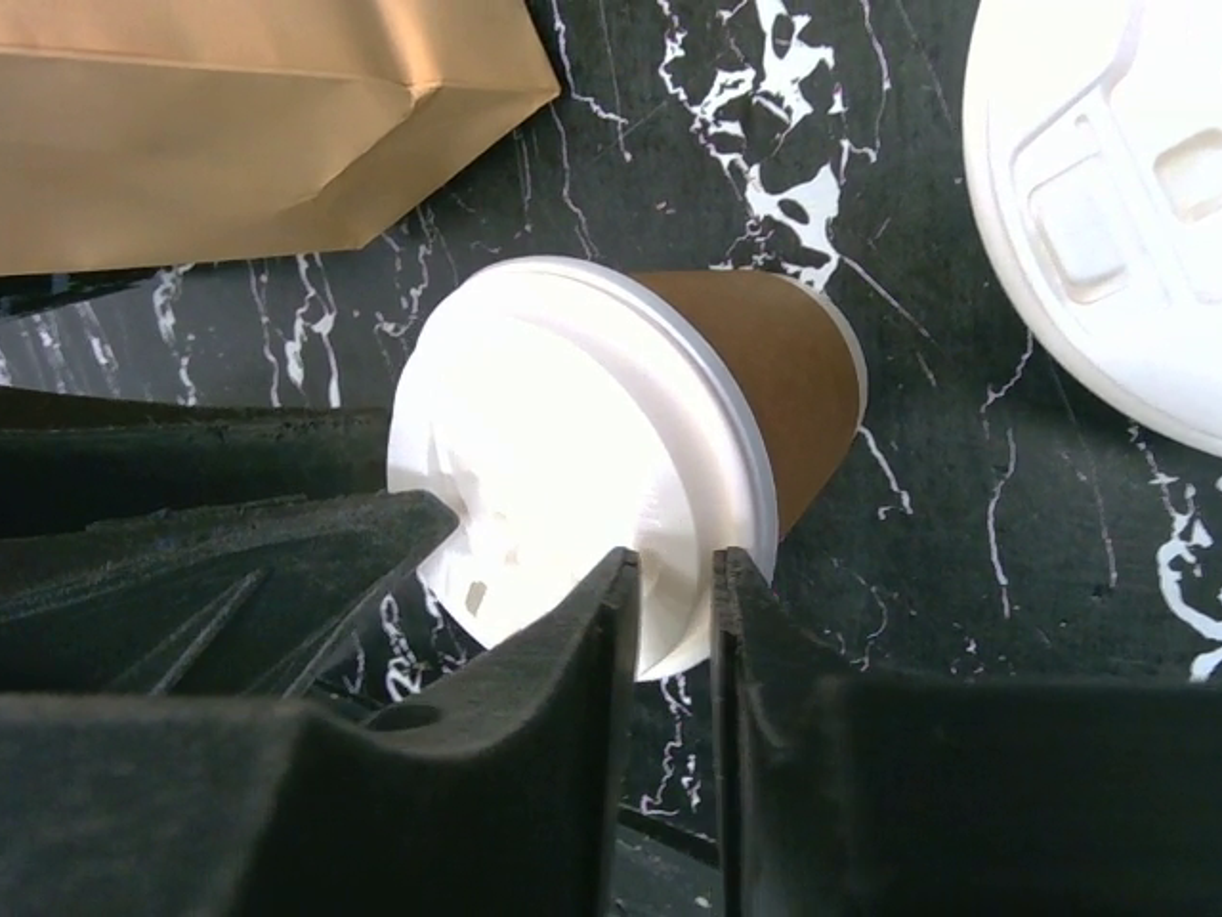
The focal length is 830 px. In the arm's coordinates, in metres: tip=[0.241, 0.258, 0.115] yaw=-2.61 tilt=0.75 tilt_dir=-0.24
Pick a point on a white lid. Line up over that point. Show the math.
White lid: at (573, 428)
Where the gripper would land: (670, 564)
Offset right in the image ≈ -0.020 m
Offset up in the image ≈ 0.022 m
Image right, in the arm's axes = (cos(yaw), sin(yaw)) = (cos(-2.61), sin(-2.61)) = (-0.862, -0.507)
Image up, in the arm's axes = (-sin(yaw), cos(yaw)) = (0.507, -0.862)
Move = offset right × image right + offset up × image up = -0.020 × (-0.862, -0.507) + 0.022 × (0.507, -0.862) = (0.028, -0.009) m
Target = tip + move = (0.241, 0.258) + (0.028, -0.009) = (0.269, 0.249) m
Distance to move = √(0.028² + (-0.009)²) = 0.029 m
Lined up before moving (within 0.02 m)? 0.029 ≥ 0.02, so no
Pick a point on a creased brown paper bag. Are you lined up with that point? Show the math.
Creased brown paper bag: at (142, 132)
Where the gripper would land: (670, 564)
Offset right in the image ≈ -0.121 m
Offset up in the image ≈ 0.073 m
Image right, in the arm's axes = (cos(yaw), sin(yaw)) = (cos(-2.61), sin(-2.61)) = (-0.862, -0.507)
Image up, in the arm's axes = (-sin(yaw), cos(yaw)) = (0.507, -0.862)
Move = offset right × image right + offset up × image up = -0.121 × (-0.862, -0.507) + 0.073 × (0.507, -0.862) = (0.141, -0.002) m
Target = tip + move = (0.241, 0.258) + (0.141, -0.002) = (0.382, 0.256) m
Distance to move = √(0.141² + (-0.002)²) = 0.141 m
Lined up (within 0.02 m)? 0.141 ≥ 0.02, so no
